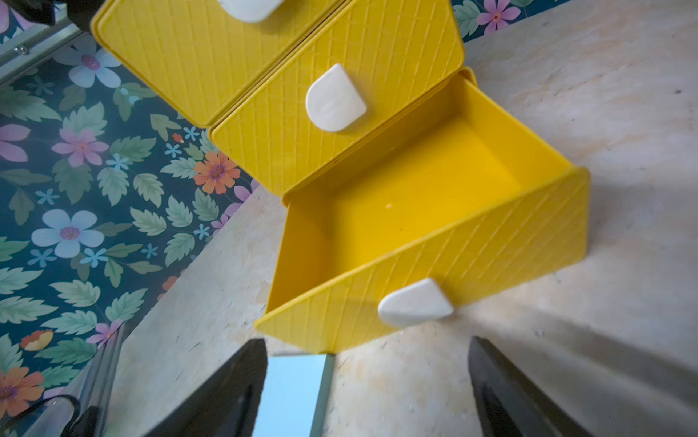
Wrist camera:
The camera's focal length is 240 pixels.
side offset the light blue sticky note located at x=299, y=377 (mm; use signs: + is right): -45
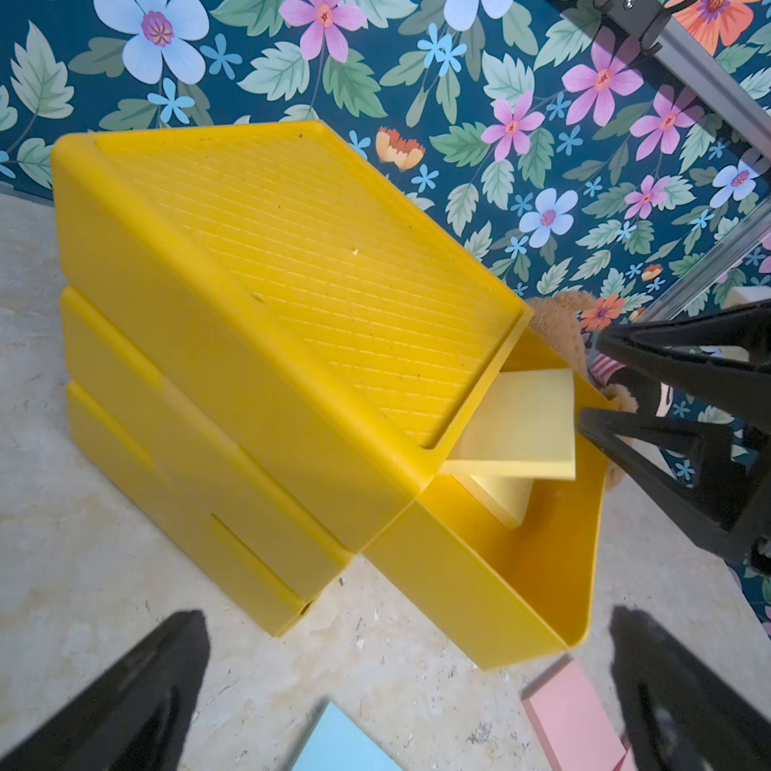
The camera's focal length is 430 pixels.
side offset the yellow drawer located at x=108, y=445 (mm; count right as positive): -198
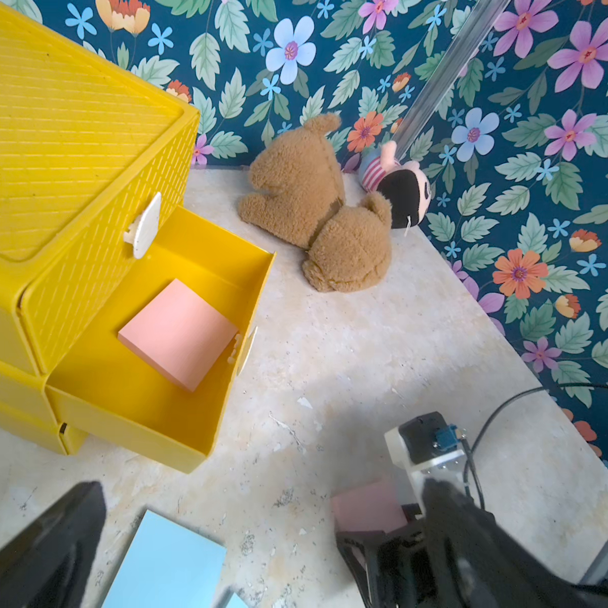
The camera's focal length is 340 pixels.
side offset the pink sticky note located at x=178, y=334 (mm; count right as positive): -78
